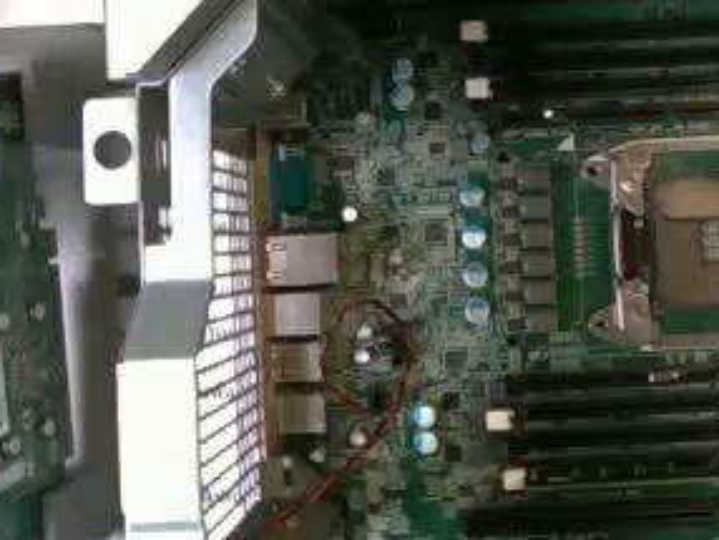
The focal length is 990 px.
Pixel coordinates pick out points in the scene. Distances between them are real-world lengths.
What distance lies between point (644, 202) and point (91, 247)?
20.9 centimetres

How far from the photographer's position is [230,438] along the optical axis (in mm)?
301

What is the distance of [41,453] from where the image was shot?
0.36 m

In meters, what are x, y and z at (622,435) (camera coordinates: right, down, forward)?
(0.093, 0.059, 0.348)

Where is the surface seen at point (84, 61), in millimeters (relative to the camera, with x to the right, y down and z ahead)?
(-104, -80, 388)

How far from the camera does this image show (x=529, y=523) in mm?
354

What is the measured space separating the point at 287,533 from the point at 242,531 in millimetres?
25

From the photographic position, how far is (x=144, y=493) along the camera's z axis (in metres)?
0.22

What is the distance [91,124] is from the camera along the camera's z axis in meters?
0.23

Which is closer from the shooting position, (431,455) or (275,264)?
(275,264)

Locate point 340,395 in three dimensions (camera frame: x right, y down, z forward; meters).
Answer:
(-0.006, 0.044, 0.361)

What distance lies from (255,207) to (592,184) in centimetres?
11.9

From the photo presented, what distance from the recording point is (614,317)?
0.35 metres

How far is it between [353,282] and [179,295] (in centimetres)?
14.1

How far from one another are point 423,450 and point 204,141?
16.5cm

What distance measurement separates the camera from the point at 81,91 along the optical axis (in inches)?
15.10

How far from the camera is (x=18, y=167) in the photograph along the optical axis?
1.156 feet

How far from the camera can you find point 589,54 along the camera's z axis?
34.7 cm

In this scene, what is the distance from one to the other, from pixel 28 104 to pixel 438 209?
147 mm

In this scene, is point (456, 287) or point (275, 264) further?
point (456, 287)
